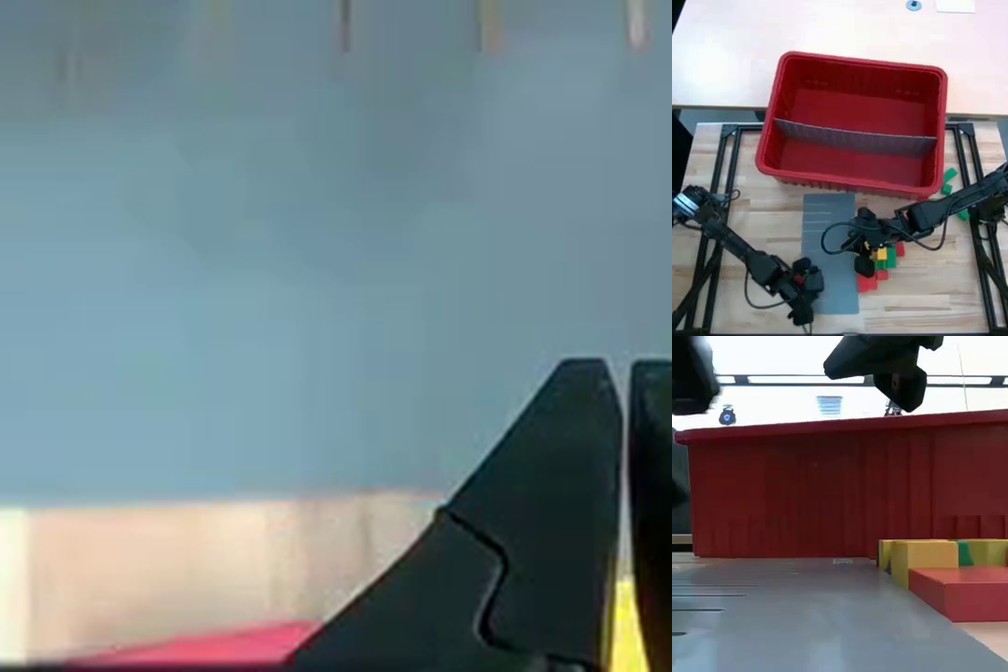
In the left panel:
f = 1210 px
Depth order question: does pixel (x=311, y=621) come after pixel (x=524, y=576) going away from the camera? Yes
How far does the camera sit from pixel (x=364, y=266)? Roughly is fine. Tell me briefly. In camera coordinates, pixel (x=364, y=266) has a depth of 0.25 meters.
camera to pixel (x=87, y=487) distance pls
Roughly is fine. Tell me briefly. Pixel (x=87, y=487) is at a depth of 0.26 meters.
